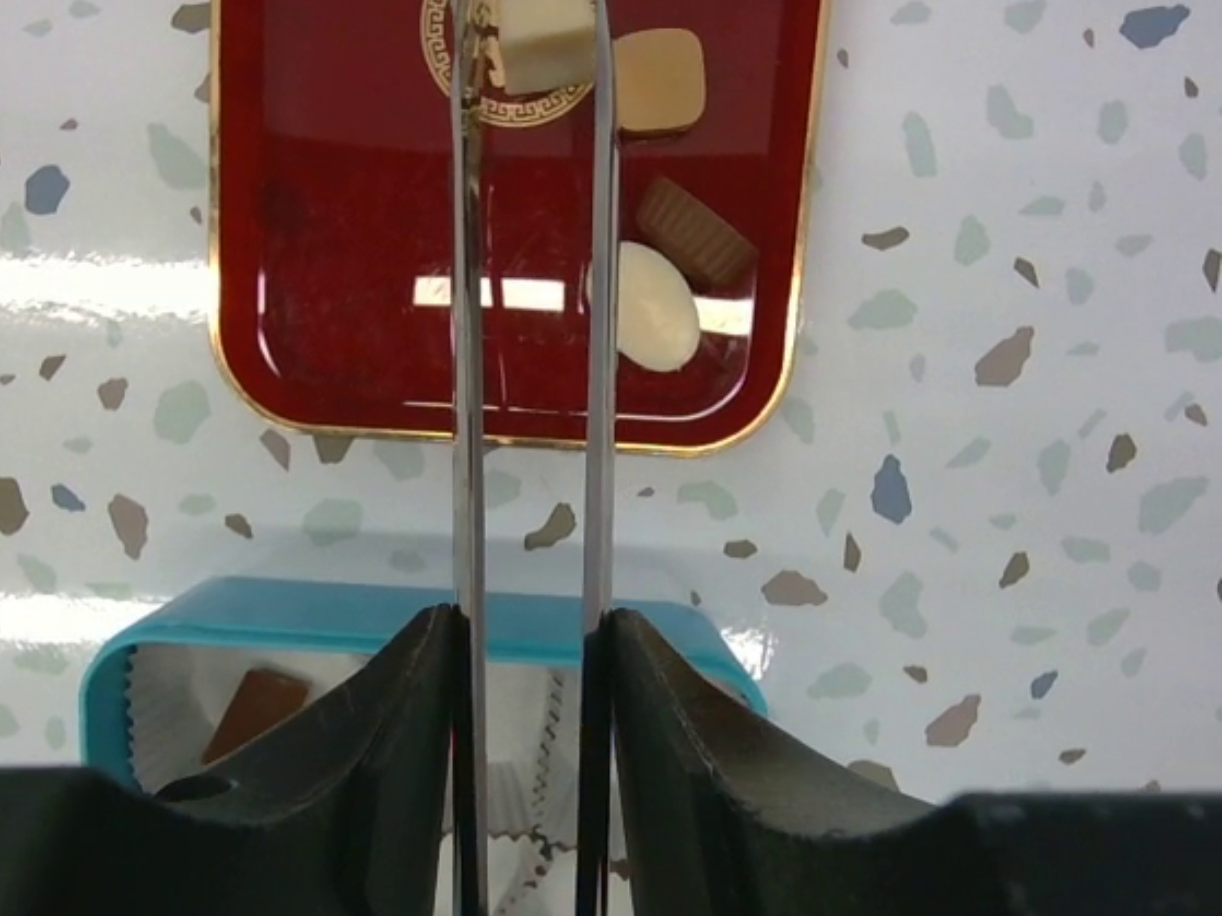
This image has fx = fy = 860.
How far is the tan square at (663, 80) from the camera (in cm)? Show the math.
Physical size ≈ 2.5 cm
Endpoints: (618, 83), (705, 79)
Apparent size = √((705 − 618)² + (83 − 79)²) = 87 px
Depth = focal length × physical size ÷ apparent size = 860 × 2.5 ÷ 87 = 24.7 cm
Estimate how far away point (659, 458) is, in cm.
27.2
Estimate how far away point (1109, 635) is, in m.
0.281
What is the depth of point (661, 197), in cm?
23.8
